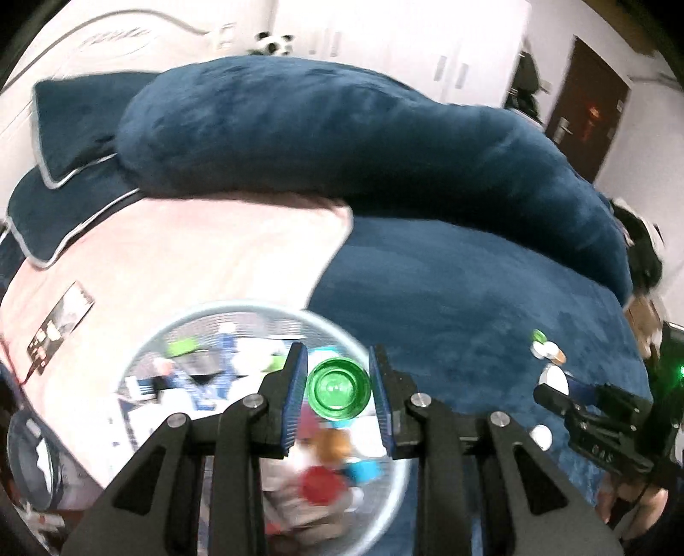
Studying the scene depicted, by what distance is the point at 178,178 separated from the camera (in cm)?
43.5

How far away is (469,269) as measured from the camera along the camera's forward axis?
0.48 metres

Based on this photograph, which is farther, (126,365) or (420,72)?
(420,72)

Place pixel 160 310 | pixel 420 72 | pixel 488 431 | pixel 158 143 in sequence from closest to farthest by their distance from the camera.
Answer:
pixel 488 431, pixel 160 310, pixel 158 143, pixel 420 72

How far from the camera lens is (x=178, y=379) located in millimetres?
171

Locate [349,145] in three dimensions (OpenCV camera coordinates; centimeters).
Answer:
(1.5, -24.7, 41.7)

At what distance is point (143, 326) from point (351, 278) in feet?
1.00

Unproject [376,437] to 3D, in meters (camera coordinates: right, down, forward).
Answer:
(0.028, 0.118, 0.178)

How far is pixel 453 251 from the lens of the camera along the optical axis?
1.671 feet

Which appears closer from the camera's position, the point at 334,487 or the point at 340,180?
the point at 334,487

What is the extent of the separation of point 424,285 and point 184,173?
0.51 m

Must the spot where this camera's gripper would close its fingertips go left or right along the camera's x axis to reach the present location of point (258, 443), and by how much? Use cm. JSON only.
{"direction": "left", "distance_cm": 2.4}

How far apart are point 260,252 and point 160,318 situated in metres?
0.18

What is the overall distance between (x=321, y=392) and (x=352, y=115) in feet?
1.47

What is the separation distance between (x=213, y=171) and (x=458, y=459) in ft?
1.80

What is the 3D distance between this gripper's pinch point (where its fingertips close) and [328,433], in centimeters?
8.0

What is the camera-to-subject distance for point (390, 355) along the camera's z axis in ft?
1.01

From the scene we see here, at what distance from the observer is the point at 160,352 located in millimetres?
198

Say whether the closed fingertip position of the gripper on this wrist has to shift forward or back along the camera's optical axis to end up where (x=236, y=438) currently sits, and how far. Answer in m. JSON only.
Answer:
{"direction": "back", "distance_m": 0.071}

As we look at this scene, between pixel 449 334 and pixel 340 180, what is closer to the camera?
pixel 449 334

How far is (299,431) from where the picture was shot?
0.17 m

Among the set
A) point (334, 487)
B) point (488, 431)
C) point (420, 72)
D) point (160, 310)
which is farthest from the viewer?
point (420, 72)

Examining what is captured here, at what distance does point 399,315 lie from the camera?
1.178 feet

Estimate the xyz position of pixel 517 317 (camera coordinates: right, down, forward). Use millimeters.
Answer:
(321, 58, 401)

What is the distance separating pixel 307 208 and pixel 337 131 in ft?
0.57

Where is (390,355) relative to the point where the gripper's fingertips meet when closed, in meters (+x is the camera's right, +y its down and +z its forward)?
(0.060, 0.050, 0.179)

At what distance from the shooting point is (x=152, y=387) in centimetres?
16.6
